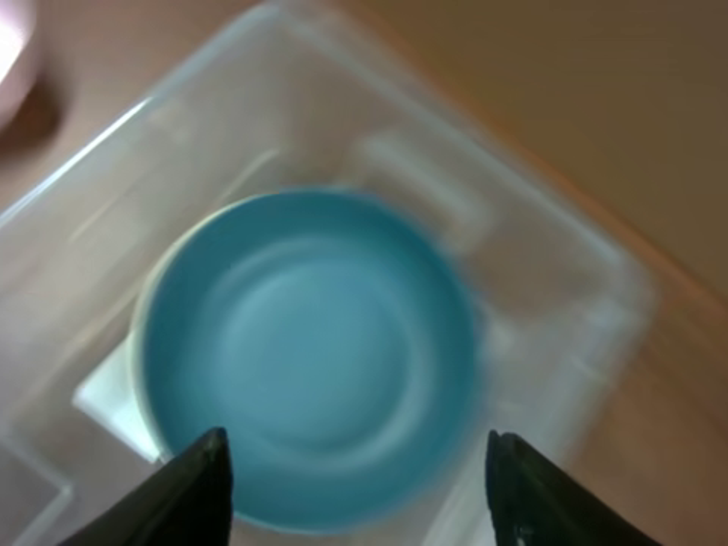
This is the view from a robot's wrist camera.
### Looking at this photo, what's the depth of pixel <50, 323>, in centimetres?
32.9 centimetres.

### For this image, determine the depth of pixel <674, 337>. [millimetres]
About 422 millimetres from the camera.

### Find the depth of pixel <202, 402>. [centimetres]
Estimated at 31.0 centimetres.

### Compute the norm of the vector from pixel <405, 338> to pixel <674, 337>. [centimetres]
The distance is about 25.4 centimetres.

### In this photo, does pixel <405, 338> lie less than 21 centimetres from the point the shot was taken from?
no

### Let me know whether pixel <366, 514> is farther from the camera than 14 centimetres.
yes

